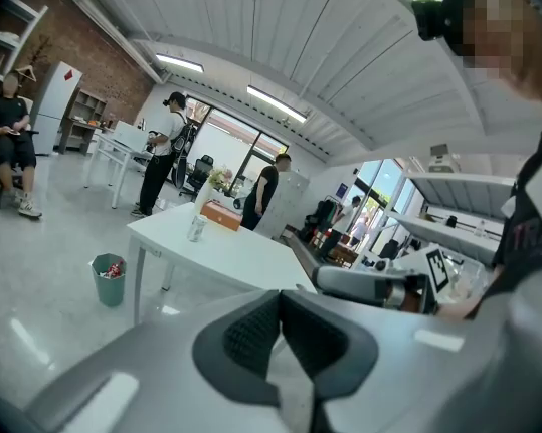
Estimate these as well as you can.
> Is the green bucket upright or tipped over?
The green bucket is standing upright on the floor.
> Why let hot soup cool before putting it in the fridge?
Hot soup can warm up the fridge and the other food stored in it.
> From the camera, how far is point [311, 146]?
4.03 meters
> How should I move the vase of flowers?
Grip the vase gently around its body and keep it upright so that it doesn't spill or crush the flowers.
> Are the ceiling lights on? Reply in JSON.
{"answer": "yes"}
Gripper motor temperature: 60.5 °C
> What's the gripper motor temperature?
60.5 °C
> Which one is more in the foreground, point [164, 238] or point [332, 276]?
Point [332, 276]
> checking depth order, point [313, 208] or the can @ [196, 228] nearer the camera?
The can @ [196, 228]
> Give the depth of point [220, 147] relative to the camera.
4.09 meters
